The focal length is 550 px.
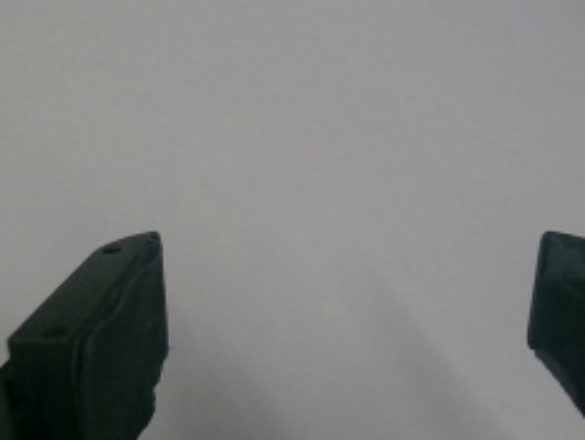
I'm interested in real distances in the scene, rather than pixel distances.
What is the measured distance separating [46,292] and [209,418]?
2.02 inches

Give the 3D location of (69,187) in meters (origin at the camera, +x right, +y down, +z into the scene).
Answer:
(-0.064, -0.009, 0.158)

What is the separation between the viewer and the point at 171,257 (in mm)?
154

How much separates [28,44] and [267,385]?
142 millimetres

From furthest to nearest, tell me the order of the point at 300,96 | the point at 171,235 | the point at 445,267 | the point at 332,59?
the point at 332,59 > the point at 300,96 > the point at 445,267 > the point at 171,235

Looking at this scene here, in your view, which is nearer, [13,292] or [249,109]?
[13,292]

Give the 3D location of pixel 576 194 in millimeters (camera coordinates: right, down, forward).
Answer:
(126, -11, 239)

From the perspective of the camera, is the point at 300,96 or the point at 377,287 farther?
the point at 300,96

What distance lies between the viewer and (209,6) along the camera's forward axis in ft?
0.782

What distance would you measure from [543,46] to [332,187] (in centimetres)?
21.1

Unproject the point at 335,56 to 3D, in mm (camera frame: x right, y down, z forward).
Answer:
(19, -73, 246)

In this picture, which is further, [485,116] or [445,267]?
[485,116]

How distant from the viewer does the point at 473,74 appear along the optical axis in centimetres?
27.7

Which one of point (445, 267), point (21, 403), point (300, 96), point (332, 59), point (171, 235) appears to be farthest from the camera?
point (332, 59)

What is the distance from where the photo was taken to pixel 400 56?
26.4cm

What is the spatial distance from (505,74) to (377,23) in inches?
2.92

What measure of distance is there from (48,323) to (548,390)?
0.504ft

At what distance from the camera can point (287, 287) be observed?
0.526 feet

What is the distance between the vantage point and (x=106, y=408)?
7.2 centimetres

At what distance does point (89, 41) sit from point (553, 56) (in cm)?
26.0

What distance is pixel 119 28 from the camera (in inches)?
8.23

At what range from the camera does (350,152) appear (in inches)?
8.18

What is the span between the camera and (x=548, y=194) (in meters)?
0.232
